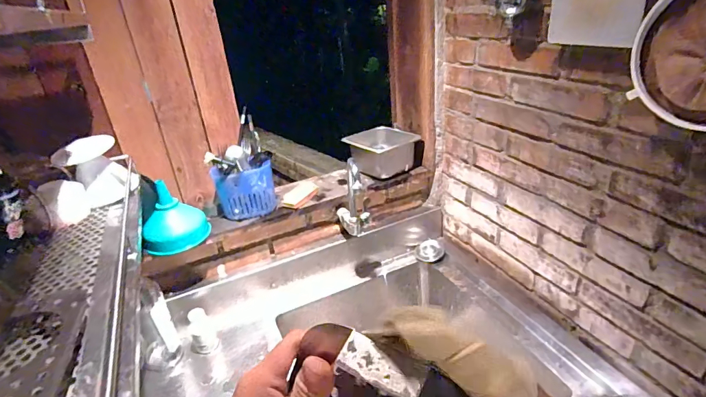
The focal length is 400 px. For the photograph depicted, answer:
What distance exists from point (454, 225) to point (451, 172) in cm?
16.2

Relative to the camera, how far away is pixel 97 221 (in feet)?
2.262

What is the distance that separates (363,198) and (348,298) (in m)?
0.317

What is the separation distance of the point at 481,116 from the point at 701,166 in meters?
0.437

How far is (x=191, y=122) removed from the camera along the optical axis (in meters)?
0.925

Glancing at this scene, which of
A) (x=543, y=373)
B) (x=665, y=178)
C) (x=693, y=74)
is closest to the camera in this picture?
(x=693, y=74)

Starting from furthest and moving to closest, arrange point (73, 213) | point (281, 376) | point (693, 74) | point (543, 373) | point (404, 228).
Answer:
point (404, 228) → point (543, 373) → point (73, 213) → point (693, 74) → point (281, 376)

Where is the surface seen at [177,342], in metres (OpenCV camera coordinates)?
(-0.395, 0.324, 0.910)

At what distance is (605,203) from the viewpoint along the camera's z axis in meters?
0.691

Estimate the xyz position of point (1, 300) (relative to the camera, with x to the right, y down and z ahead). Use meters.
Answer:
(-0.525, 0.152, 0.604)

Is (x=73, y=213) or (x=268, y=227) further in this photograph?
(x=268, y=227)

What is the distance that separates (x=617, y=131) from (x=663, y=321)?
317 mm

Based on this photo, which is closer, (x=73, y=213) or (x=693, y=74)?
(x=693, y=74)

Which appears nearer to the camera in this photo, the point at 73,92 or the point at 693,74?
the point at 693,74

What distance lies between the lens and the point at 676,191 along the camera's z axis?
58.4 cm

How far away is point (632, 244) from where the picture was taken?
66.8 centimetres

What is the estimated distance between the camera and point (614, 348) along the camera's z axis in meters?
0.753

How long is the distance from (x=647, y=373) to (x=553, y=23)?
619mm

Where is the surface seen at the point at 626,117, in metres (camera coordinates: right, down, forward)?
(0.418, -0.124, 0.618)

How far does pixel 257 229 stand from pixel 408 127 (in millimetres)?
504

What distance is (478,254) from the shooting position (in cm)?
108.1

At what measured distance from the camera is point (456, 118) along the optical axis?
99.7 centimetres

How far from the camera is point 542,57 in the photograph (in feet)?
2.381
